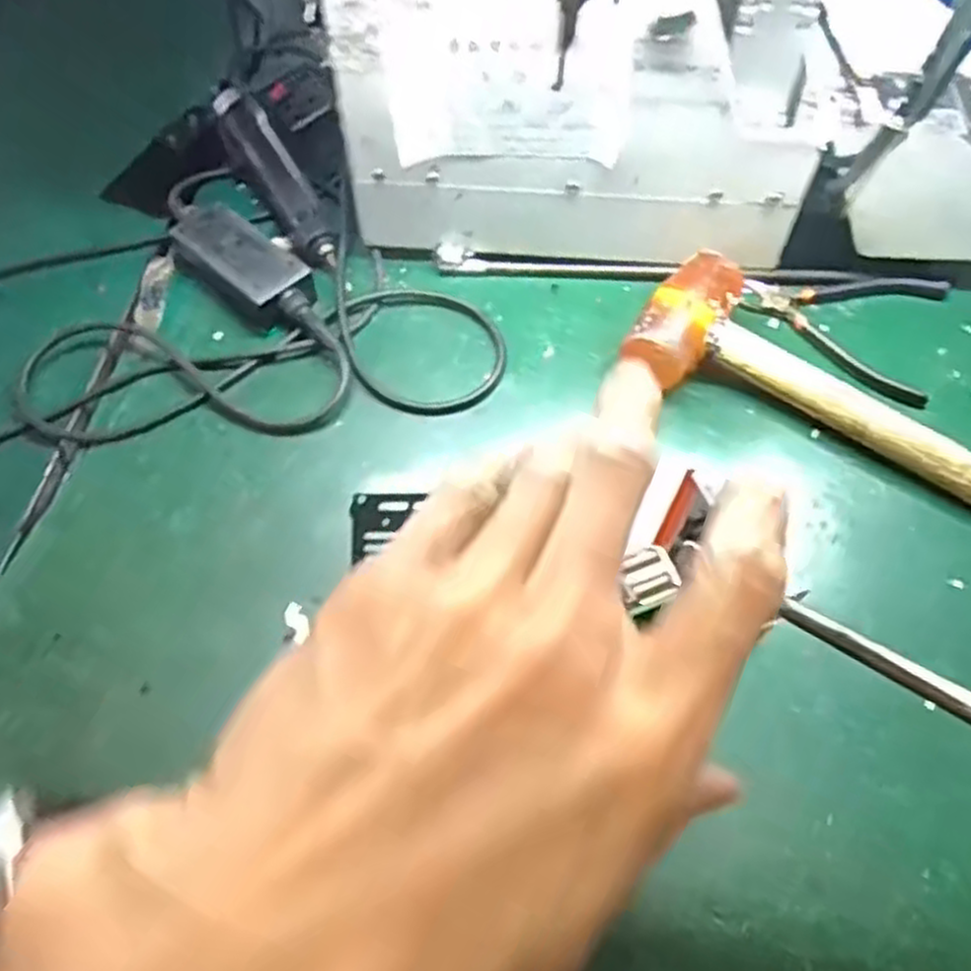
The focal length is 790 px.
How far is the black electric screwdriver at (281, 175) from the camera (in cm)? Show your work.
Edge pixels: (218, 91), (331, 268)
Real size across the line of sight ≈ 16.9 cm
Size in the image = √((331 - 218)² + (268 - 91)²) = 210 px
Distance = focal length × real size / size in the image = 790 × 16.9 / 210 = 63.6 cm
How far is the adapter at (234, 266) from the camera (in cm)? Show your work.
Edge pixels: (175, 223), (287, 321)
Real size across the line of sight ≈ 11.3 cm
Size in the image = √((287 - 175)² + (321 - 223)²) = 149 px
Distance = focal length × real size / size in the image = 790 × 11.3 / 149 = 59.9 cm
